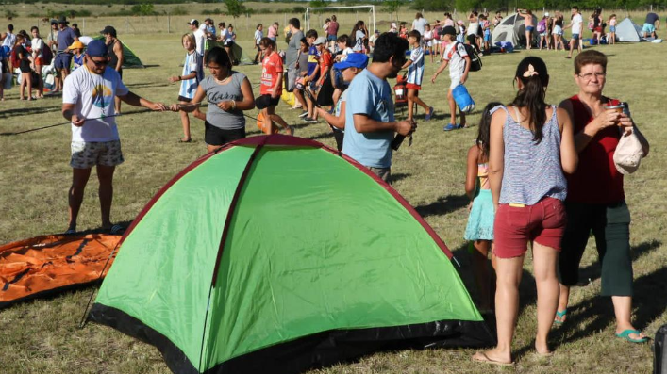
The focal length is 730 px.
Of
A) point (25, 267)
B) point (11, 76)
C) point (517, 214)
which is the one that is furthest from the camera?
point (11, 76)

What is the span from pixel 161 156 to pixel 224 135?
13.3ft

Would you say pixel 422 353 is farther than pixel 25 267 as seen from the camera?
No

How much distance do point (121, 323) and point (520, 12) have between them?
29.4 metres

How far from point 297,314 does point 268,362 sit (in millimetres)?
335

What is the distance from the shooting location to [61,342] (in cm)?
493

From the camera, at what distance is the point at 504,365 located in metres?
4.40

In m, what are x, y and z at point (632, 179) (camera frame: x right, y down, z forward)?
(3.69, -0.09, 8.99)

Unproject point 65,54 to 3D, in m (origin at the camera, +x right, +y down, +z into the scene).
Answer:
(-6.93, -3.44, 18.79)

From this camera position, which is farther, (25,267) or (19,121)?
(19,121)

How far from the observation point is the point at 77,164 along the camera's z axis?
6.74 m

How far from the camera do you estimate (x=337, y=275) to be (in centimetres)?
456

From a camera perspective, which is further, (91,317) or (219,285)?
(91,317)

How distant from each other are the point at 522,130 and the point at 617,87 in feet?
49.8

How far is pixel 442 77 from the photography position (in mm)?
21961

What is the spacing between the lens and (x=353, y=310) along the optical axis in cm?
454

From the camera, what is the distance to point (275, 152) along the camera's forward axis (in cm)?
471

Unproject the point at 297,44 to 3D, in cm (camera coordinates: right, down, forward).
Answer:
(-79, -312, 1595)

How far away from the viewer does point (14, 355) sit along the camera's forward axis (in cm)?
475

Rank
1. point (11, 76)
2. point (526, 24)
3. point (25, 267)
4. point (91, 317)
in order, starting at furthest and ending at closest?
point (526, 24)
point (11, 76)
point (25, 267)
point (91, 317)

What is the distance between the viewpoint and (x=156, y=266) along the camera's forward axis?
473 cm

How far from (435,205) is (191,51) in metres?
5.44

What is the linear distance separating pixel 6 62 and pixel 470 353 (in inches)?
699
